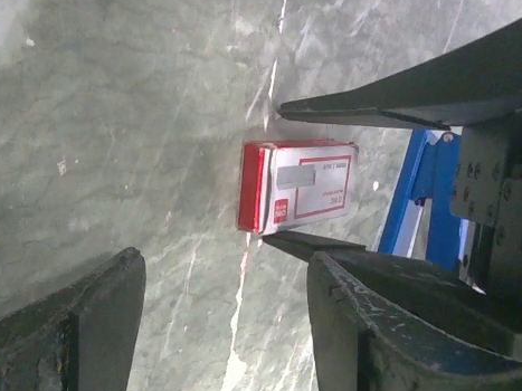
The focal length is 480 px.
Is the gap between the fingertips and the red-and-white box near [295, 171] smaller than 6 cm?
no
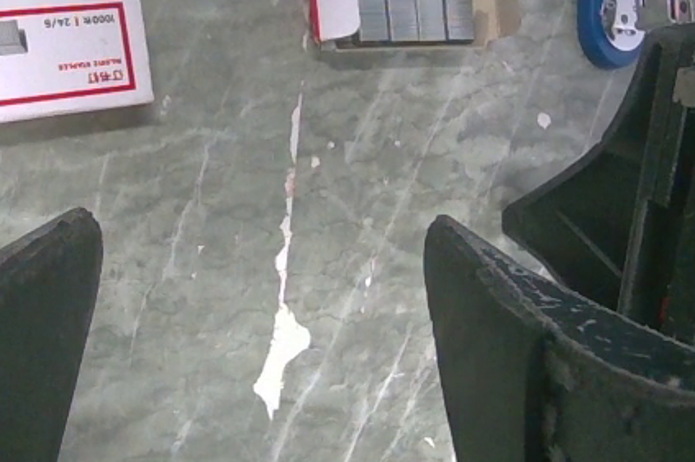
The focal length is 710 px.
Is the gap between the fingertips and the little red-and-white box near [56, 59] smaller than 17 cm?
yes
